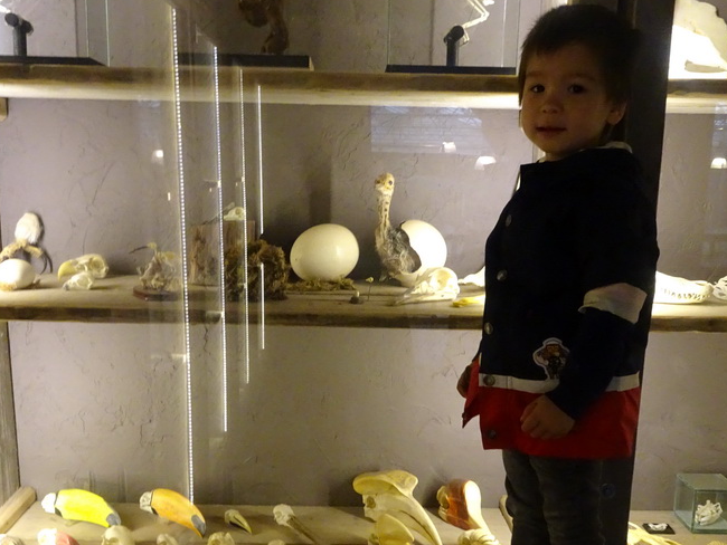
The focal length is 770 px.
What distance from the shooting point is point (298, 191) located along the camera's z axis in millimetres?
1530

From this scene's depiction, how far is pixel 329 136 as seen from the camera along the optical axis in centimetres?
153

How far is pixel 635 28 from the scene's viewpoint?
1.18 metres

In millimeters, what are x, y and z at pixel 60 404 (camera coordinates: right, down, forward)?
(-659, 289, 1642)

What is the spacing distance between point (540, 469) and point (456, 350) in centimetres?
50

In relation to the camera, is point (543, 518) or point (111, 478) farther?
point (111, 478)

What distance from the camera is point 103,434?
63.7 inches

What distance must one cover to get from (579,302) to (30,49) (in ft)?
3.28

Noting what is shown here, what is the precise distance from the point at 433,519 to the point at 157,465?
1.92 feet

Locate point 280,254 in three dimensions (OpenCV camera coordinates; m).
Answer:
(-0.15, -0.03, 1.40)

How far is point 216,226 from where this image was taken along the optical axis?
54.0 inches

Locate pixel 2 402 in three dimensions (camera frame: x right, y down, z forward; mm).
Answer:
(-773, 279, 1613)

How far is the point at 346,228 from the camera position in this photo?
1.54 meters

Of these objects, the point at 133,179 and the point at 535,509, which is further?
the point at 133,179

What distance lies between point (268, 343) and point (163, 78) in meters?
0.53

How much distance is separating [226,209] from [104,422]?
58cm

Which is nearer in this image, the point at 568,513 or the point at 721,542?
the point at 568,513

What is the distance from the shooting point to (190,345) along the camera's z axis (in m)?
1.42

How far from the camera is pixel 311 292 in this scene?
1.46 m

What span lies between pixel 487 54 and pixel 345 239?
1.37 feet

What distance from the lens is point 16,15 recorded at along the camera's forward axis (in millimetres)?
1332
